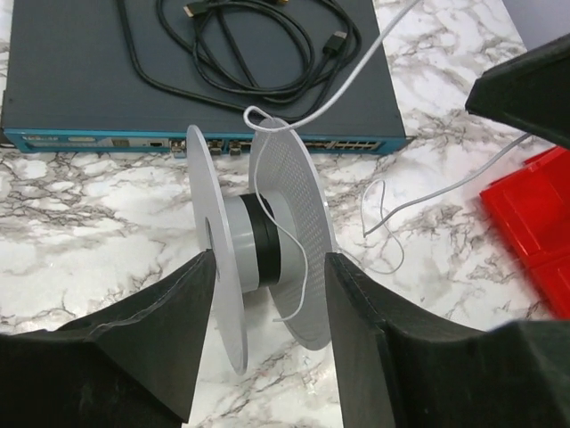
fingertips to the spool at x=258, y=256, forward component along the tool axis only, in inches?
~2.6in
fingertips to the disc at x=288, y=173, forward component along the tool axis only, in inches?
~4.4in
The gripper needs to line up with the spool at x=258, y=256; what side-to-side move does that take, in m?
Left: 0.015m
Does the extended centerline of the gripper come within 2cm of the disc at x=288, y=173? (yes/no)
No
